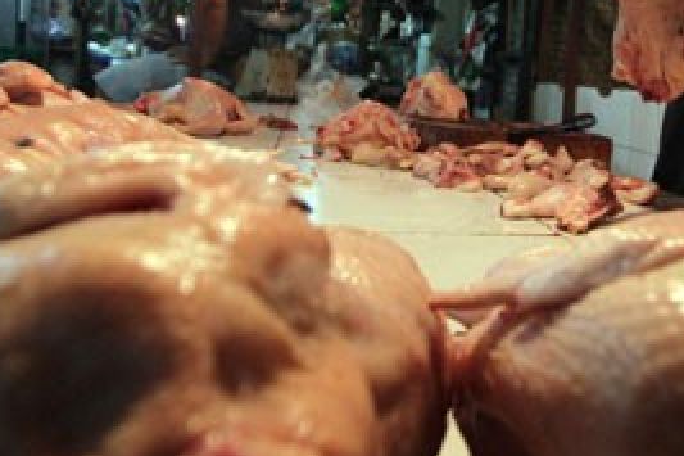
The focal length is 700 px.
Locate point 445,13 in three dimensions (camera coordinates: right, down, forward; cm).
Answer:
(174, -361, 1132)

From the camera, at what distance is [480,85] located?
9.88 metres

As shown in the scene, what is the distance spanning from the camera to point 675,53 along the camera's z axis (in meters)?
2.07

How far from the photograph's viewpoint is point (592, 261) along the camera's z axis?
0.71m

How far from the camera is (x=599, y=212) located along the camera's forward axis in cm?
253

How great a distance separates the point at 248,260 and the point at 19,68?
2.15 metres

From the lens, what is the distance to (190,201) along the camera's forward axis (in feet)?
2.06

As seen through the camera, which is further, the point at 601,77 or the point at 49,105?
the point at 601,77

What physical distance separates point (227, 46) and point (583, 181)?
5.89m

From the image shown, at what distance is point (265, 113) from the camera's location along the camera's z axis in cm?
664

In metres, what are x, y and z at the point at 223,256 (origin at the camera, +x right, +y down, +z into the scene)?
(-0.09, 0.02, 0.59)

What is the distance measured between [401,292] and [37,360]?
0.39 m

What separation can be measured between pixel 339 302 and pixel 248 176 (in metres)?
0.15

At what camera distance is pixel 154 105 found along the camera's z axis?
4.93 m

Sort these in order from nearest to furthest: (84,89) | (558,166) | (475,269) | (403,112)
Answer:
(475,269) → (558,166) → (403,112) → (84,89)

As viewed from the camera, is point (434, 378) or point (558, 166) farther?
point (558, 166)

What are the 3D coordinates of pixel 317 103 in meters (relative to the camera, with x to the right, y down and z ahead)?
(-0.18, -1.11, 6.26)

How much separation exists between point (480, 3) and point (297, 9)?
2528 mm

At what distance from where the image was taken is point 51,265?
550 mm

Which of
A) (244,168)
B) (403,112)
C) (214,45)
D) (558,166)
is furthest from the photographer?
(214,45)

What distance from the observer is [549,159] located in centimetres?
364

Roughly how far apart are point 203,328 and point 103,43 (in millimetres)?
16908

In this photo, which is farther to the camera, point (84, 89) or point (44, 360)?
point (84, 89)
